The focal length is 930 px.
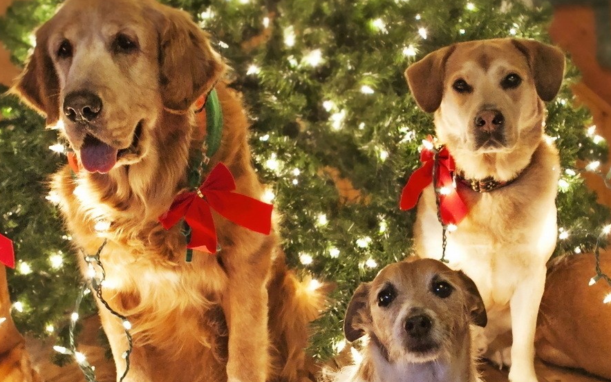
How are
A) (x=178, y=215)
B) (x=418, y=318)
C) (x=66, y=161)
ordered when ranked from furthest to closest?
(x=66, y=161) → (x=178, y=215) → (x=418, y=318)

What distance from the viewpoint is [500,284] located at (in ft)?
9.35

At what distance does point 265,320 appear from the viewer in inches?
106

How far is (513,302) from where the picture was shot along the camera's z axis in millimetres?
2853

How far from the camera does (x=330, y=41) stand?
3.06 metres

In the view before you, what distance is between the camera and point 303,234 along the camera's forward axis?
293 cm

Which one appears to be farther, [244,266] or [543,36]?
[543,36]

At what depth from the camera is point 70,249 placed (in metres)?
3.04

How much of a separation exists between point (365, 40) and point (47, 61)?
1.09 meters

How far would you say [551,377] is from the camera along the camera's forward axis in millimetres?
3043

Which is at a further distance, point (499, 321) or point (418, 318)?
point (499, 321)

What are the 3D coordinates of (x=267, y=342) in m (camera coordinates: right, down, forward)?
(-0.11, 0.45, 2.73)

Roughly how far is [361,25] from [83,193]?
111 centimetres

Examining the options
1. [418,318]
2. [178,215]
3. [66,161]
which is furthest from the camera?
[66,161]

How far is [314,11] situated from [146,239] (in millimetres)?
1006

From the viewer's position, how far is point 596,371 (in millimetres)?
2970

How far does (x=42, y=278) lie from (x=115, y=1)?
115cm

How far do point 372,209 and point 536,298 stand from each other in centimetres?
61

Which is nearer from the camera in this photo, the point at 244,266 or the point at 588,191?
the point at 244,266

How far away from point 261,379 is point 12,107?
4.14ft

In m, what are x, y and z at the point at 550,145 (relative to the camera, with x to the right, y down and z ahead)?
(0.77, -0.14, 2.93)

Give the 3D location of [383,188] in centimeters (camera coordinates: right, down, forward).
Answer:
(26, -1, 310)

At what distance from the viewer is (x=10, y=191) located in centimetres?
304
